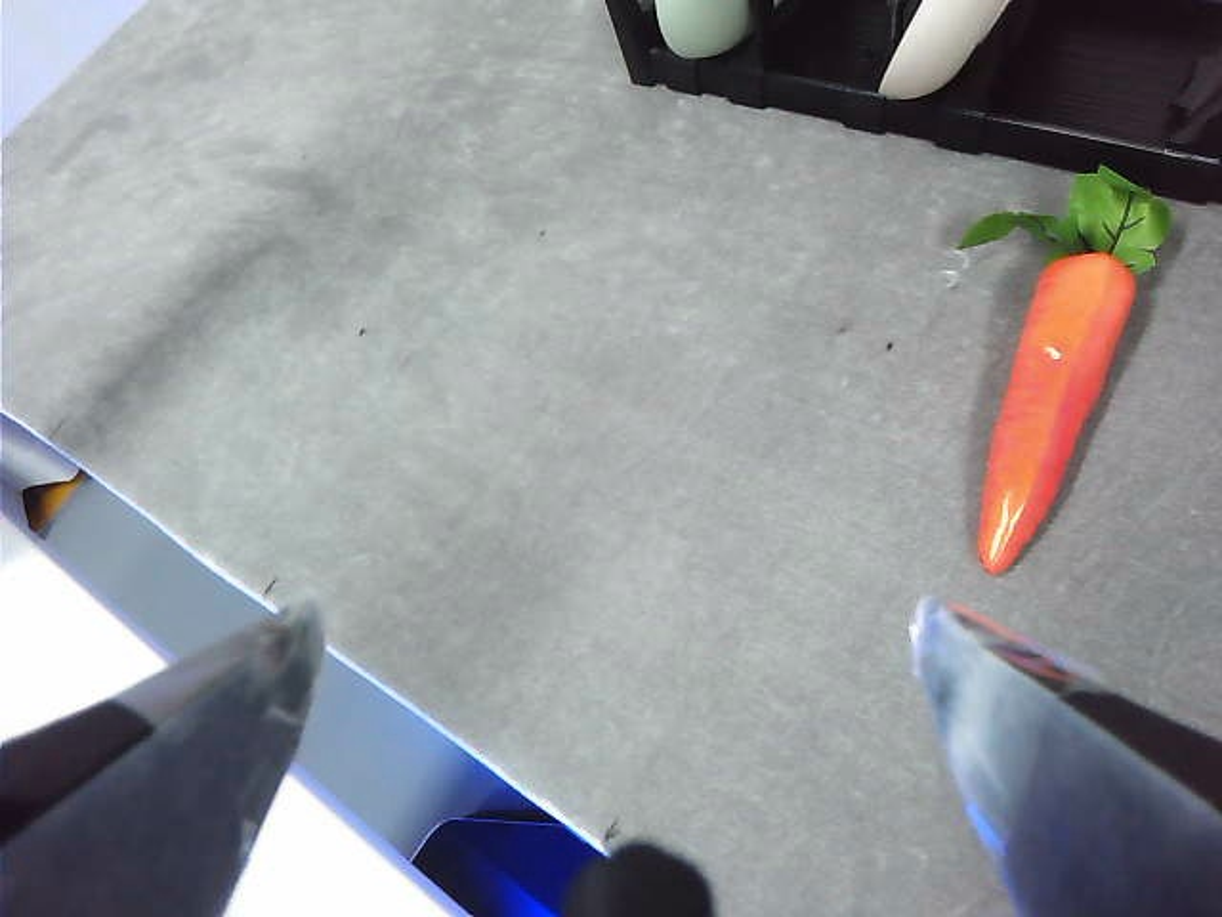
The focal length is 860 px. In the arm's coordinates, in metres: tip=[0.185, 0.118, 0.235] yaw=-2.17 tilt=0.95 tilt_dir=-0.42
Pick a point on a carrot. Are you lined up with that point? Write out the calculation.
Carrot: at (1114, 228)
Where the gripper would land if it went straight down: (765, 842)
Offset right in the image ≈ 0.171 m
Offset up in the image ≈ 0.233 m
Image right, in the arm's axes = (cos(yaw), sin(yaw)) = (cos(-2.17), sin(-2.17)) = (-0.564, -0.826)
Image up, in the arm's axes = (-sin(yaw), cos(yaw)) = (0.826, -0.564)
Move = offset right × image right + offset up × image up = 0.171 × (-0.564, -0.826) + 0.233 × (0.826, -0.564) = (0.096, -0.273) m
Goal = tip + move = (0.185, 0.118) + (0.096, -0.273) = (0.281, -0.155) m
Length of the move = √(0.096² + (-0.273)²) = 0.289 m
Lined up (within 0.02 m)? 0.289 ≥ 0.02, so no
